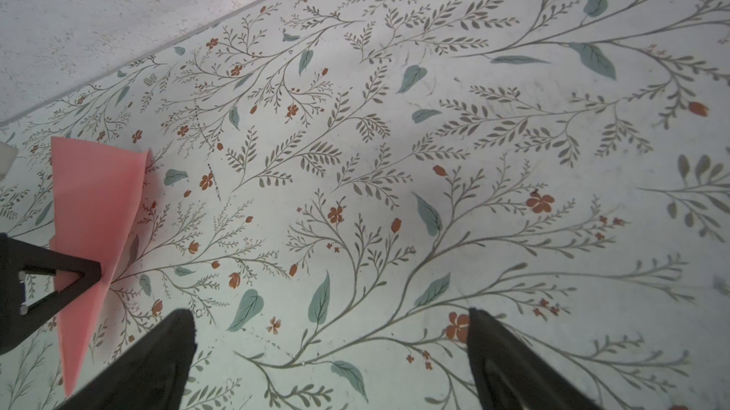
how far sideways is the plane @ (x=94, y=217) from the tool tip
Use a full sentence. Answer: The side-to-side move that centers the gripper on the plane @ (x=94, y=217) is 22.0 cm left.
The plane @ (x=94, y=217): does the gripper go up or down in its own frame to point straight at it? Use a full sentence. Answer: To aim directly at the plane @ (x=94, y=217), the end effector must shift, in its own frame, down.
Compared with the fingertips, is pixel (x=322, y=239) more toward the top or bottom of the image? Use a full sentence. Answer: Pixel (x=322, y=239) is nearer the top of the image than the fingertips.
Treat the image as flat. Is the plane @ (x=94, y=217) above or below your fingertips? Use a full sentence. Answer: The plane @ (x=94, y=217) appears above the fingertips in the image.
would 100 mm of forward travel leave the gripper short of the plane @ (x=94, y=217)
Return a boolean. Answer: True
